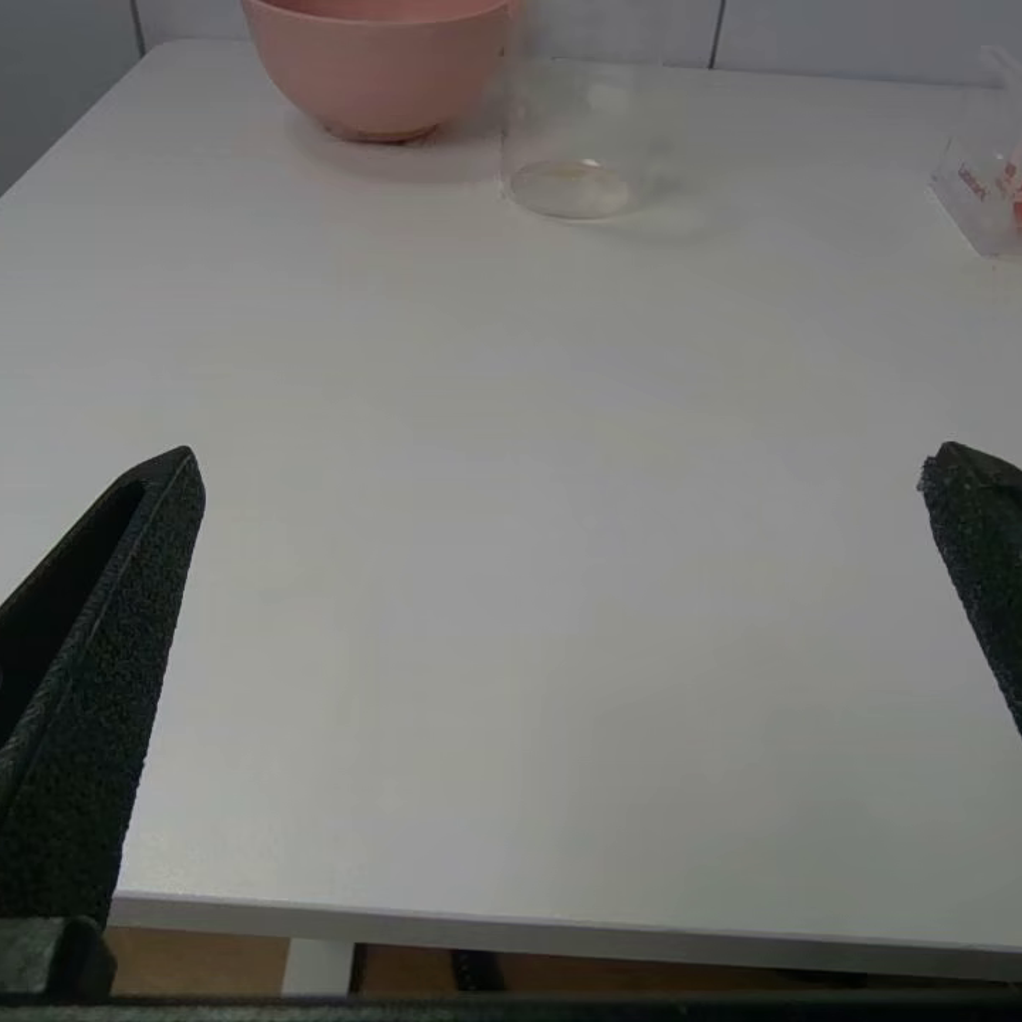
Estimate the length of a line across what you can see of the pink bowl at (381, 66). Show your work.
Actual size ≈ 12.1 cm
Opposite edges: (267, 70), (494, 70)
Size in pixels = 494 − 267 = 227 px
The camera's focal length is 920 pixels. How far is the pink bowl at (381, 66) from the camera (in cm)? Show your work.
Depth = focal length × actual size / size in pixels = 920 × 12.1 / 227 = 49.0 cm
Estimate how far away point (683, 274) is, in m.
0.425
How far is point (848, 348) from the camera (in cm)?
38.7
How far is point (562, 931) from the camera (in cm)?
21.1
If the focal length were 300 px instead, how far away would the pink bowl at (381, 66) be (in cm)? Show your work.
Depth = focal length × actual size / size in pixels = 300 × 12.1 / 227 = 16.0 cm
